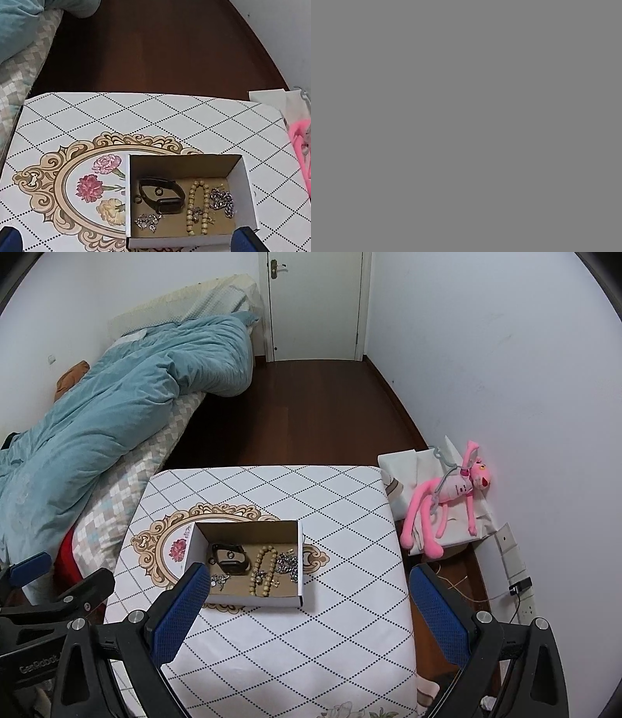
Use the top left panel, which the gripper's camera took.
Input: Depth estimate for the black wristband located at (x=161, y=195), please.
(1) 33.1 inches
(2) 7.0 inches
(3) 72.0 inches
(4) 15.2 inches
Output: 4
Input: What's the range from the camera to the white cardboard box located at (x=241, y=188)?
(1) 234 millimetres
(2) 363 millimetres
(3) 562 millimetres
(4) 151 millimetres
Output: 2
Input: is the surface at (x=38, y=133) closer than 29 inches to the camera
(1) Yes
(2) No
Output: 1
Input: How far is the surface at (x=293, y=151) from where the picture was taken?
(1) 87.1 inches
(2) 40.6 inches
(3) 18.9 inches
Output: 3
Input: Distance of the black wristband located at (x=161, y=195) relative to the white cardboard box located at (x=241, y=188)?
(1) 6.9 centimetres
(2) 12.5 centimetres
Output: 2
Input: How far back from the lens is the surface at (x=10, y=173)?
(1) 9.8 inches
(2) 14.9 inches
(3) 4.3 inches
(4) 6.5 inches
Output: 2
